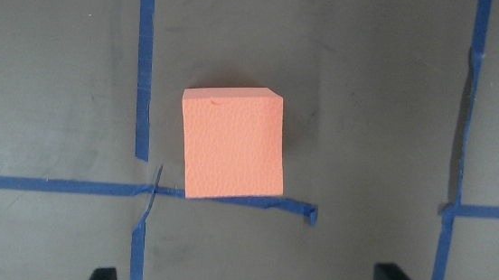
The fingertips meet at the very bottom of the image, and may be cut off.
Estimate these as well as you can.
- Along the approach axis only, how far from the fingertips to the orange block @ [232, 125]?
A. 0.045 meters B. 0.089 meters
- B.
